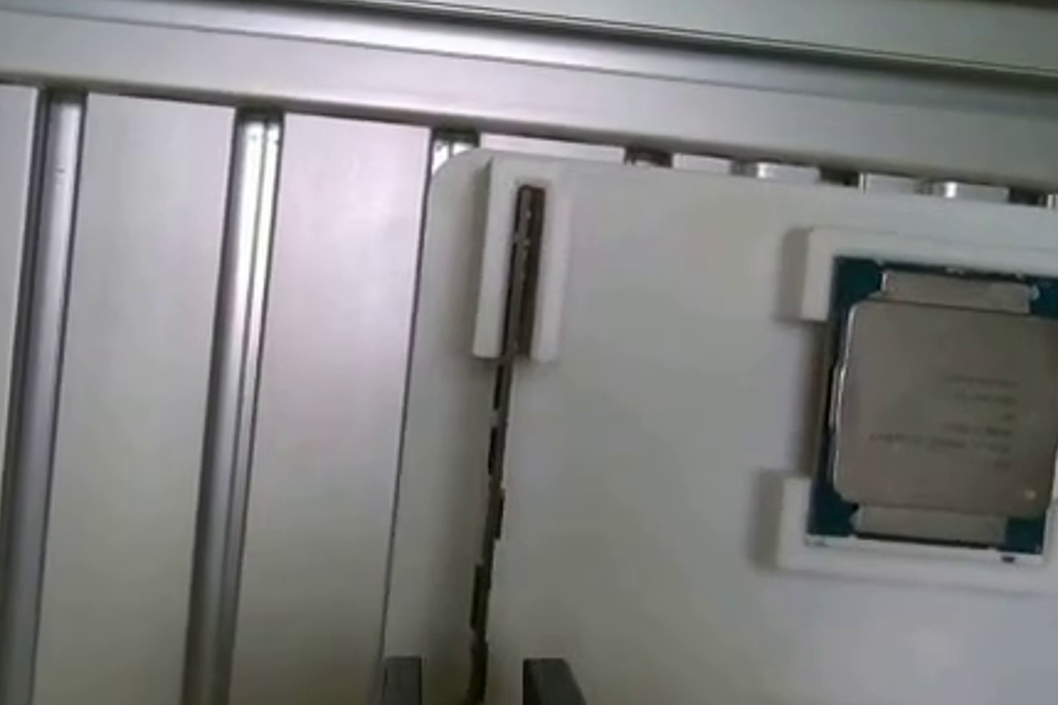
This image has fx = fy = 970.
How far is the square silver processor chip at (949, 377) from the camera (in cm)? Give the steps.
True span ≈ 3.8 cm
Endpoints: (939, 507), (956, 306)
Span in the image = √((956 - 939)² + (507 - 306)²) = 202 px
Distance from the camera = focal length · true span / span in the image = 970 · 3.8 / 202 = 18.2 cm
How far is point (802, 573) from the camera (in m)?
0.190
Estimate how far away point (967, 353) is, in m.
0.178
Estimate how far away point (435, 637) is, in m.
0.192
